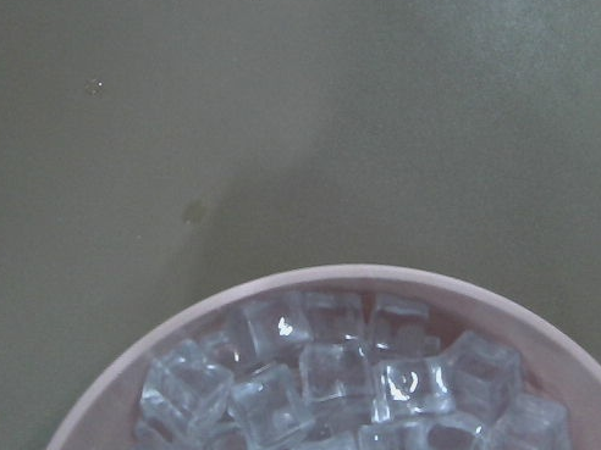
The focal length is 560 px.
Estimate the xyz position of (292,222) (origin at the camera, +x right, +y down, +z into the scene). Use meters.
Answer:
(-0.004, -0.001, 0.260)

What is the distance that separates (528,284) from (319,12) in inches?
6.27

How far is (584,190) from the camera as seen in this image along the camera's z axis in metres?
0.263

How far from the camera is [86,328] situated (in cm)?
25.9

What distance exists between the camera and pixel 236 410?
0.201 m

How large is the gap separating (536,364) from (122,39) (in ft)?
0.719

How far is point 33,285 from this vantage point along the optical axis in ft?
0.845

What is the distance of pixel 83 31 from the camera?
25.5 cm

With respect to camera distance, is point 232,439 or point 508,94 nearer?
point 232,439

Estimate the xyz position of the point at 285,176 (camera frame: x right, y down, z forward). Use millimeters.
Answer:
(-7, -23, 259)

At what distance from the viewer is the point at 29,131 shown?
25.6 cm

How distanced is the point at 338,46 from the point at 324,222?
0.082 m

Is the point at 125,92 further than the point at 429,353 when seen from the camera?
Yes

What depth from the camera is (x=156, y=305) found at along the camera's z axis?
0.259 m

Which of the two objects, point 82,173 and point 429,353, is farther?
point 82,173

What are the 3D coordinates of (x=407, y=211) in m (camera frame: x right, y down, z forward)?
(0.049, -0.006, 0.261)

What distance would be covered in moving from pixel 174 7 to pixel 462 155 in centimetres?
15.0

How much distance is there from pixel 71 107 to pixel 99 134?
18 millimetres

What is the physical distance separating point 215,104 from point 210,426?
0.139 m

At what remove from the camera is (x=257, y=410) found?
0.661 ft

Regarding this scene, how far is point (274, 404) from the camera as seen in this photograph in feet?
0.664
